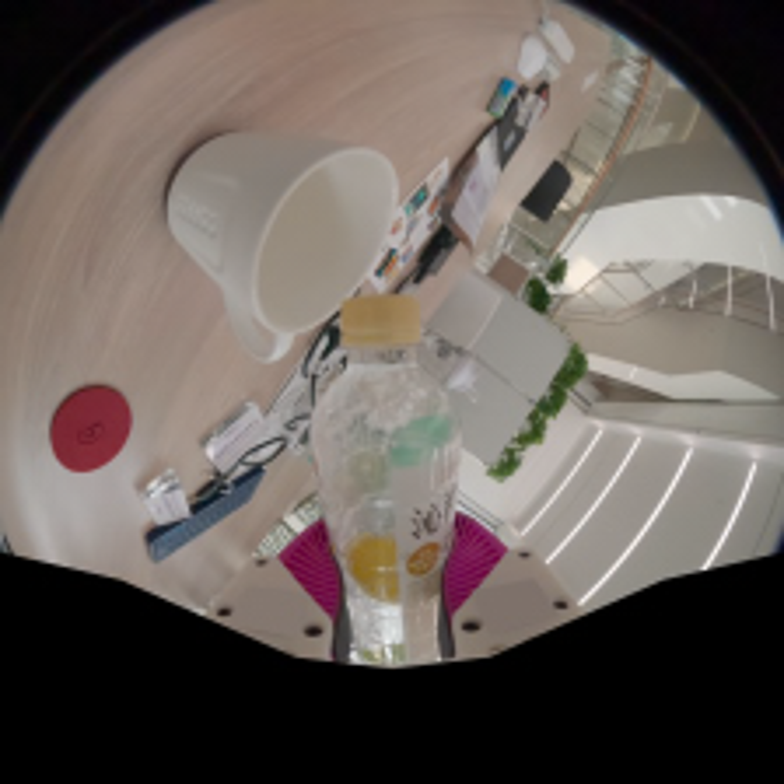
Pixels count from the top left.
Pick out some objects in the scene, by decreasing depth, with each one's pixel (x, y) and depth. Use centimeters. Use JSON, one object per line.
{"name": "green plant", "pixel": [537, 295], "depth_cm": 302.1}
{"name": "green plant", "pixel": [558, 271], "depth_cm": 285.9}
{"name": "green plant", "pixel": [575, 362], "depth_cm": 280.9}
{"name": "black office chair", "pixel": [544, 197], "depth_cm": 125.7}
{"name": "black eyeglasses", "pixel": [218, 484], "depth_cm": 38.7}
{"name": "dark blue case", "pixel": [162, 540], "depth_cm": 29.4}
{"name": "white mug", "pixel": [288, 229], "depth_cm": 13.8}

